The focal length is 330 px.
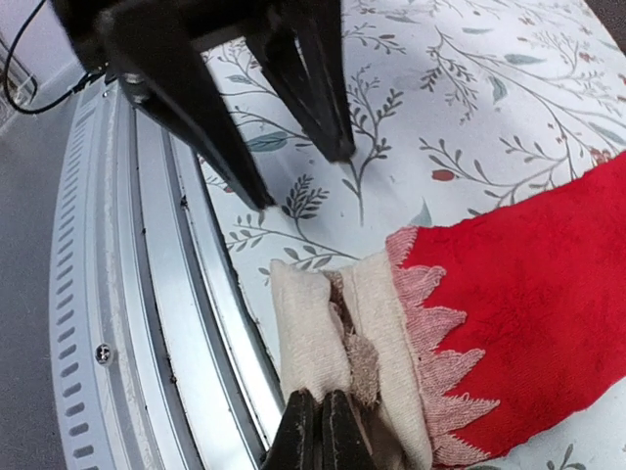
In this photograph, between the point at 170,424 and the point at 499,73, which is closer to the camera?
the point at 170,424

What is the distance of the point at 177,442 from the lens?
0.359 feet

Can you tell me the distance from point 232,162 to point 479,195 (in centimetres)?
10.2

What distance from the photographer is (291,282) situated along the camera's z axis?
110 millimetres

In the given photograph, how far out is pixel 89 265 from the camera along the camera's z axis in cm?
16.7

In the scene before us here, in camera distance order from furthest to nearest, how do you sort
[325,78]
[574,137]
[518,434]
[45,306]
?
[45,306] > [574,137] > [325,78] > [518,434]

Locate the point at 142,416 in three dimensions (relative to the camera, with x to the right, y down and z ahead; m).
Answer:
(-0.075, 0.080, 0.117)

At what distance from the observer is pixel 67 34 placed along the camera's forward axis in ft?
0.24

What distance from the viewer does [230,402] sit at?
115 millimetres

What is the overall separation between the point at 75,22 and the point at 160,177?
4.85 inches

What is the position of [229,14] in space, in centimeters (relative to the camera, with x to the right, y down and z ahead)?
(-3.5, -9.0, 11.4)

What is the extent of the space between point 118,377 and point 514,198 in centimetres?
19.6

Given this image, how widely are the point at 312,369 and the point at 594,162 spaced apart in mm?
161

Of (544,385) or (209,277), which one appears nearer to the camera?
(544,385)

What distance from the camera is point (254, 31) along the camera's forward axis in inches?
5.12

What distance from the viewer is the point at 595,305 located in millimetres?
88

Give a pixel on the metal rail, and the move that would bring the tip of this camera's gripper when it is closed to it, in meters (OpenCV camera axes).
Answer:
(128, 295), offset (-0.097, -0.020, 0.057)

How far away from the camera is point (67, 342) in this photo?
145mm
